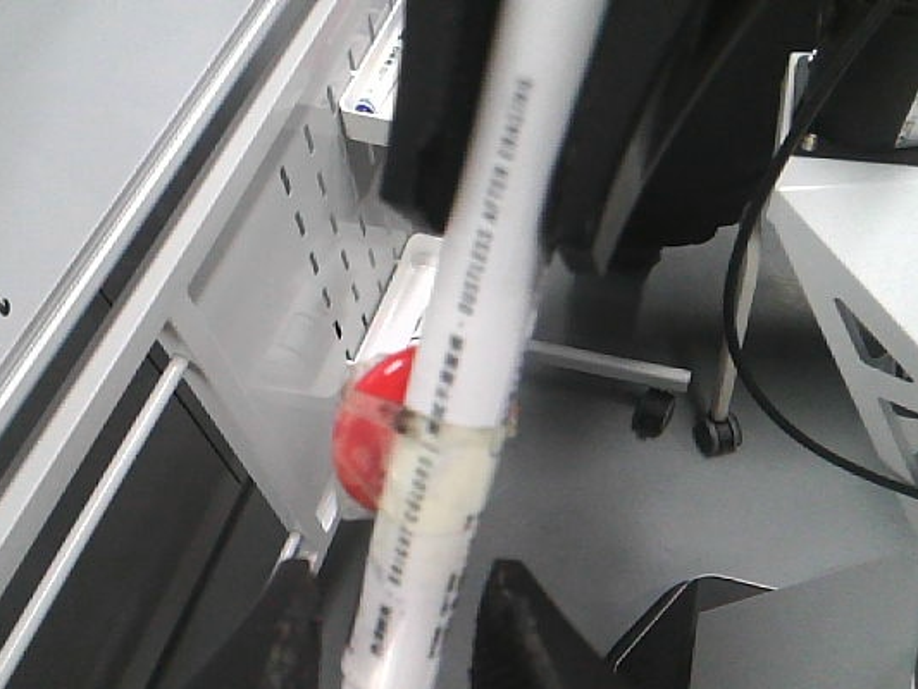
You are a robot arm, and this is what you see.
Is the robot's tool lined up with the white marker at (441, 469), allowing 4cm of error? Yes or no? Yes
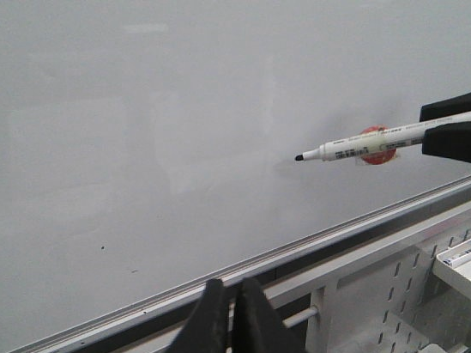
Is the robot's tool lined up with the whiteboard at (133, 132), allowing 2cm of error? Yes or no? No
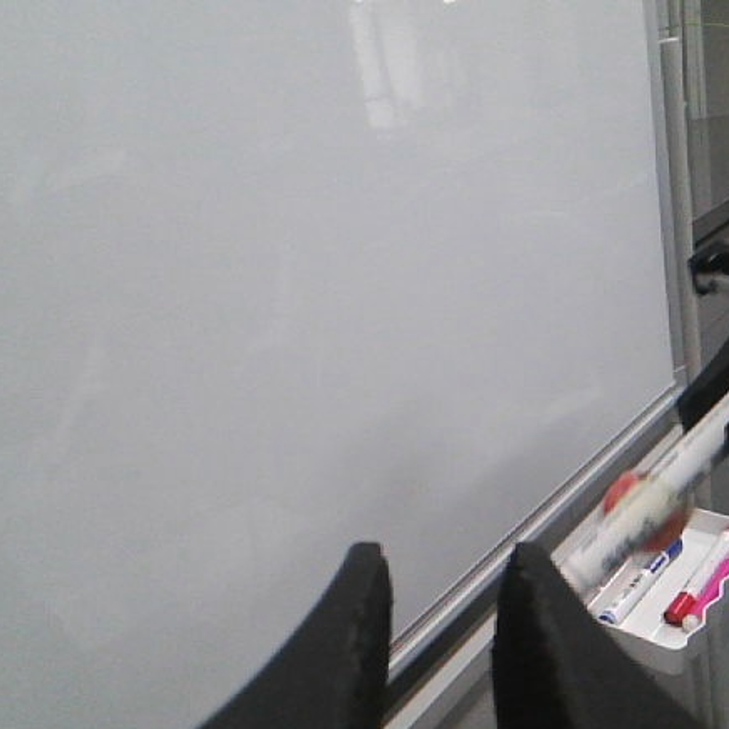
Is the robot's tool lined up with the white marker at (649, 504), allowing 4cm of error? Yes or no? No
